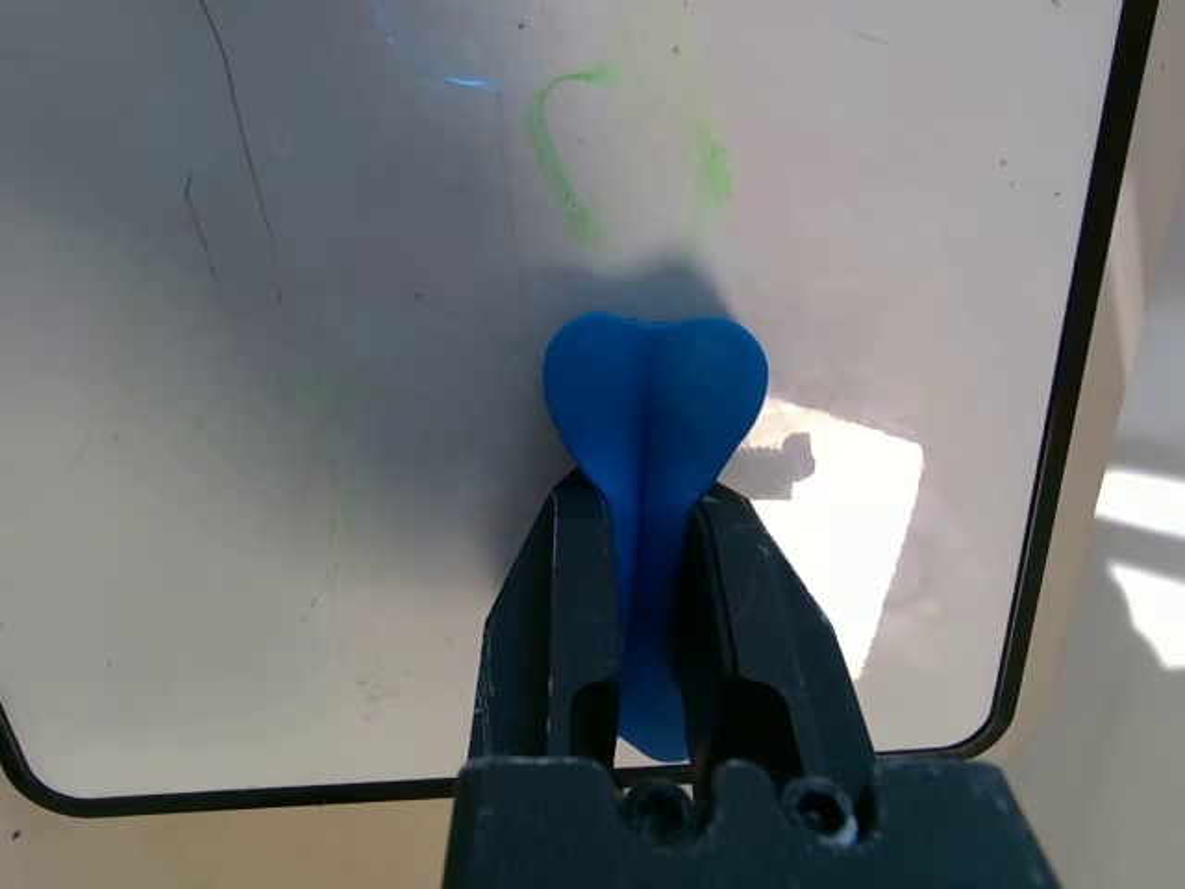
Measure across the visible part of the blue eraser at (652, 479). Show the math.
True size ≈ 6.5 cm
Endpoints: (643, 752), (658, 322)
Apparent size = √((658 − 643)² + (752 − 322)²) = 430 px
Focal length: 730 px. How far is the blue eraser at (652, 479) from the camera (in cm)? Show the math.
Depth = focal length × true size / apparent size = 730 × 6.5 / 430 = 11.0 cm
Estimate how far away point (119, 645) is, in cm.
13.9
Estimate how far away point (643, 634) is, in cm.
10.9
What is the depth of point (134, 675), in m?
0.142
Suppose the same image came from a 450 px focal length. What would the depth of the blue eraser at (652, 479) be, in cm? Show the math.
Depth = focal length × true size / apparent size = 450 × 6.5 / 430 = 6.8 cm
